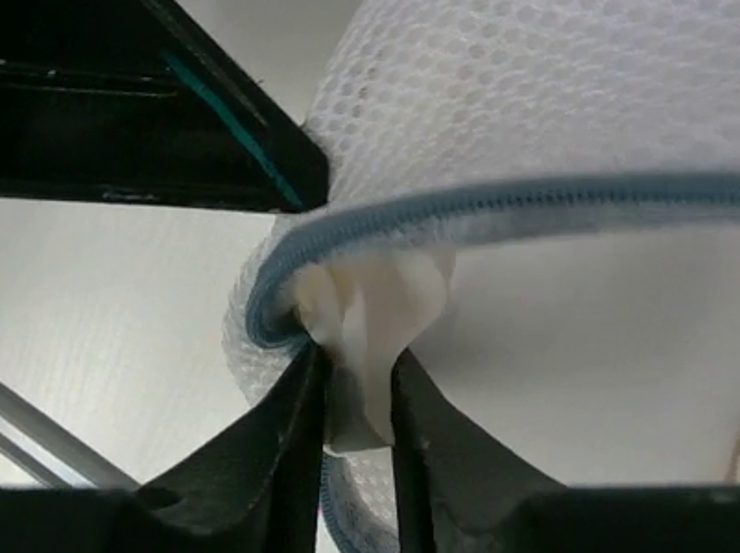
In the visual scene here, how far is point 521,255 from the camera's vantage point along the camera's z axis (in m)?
0.217

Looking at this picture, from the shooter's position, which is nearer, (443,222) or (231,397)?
(443,222)

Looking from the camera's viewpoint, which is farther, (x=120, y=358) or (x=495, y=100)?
(x=120, y=358)

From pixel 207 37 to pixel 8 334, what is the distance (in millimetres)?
224

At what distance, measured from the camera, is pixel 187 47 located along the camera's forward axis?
0.454 ft

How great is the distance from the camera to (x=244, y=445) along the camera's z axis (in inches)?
3.66

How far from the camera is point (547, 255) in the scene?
0.705 feet

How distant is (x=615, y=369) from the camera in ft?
0.714

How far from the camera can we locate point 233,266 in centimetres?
25.7

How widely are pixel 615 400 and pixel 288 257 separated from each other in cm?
13.3

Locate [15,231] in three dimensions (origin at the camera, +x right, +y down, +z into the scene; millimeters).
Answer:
(-146, -19, 293)

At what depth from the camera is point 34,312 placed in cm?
30.0

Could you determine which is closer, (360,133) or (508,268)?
(360,133)

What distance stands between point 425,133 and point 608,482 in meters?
0.148

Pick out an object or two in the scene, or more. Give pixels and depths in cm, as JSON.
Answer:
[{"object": "bra", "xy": [368, 312], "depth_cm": 13.4}]

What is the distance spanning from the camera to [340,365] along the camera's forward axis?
0.446ft

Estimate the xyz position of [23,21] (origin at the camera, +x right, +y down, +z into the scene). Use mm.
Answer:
(-65, -48, 133)

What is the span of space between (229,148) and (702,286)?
0.138 m
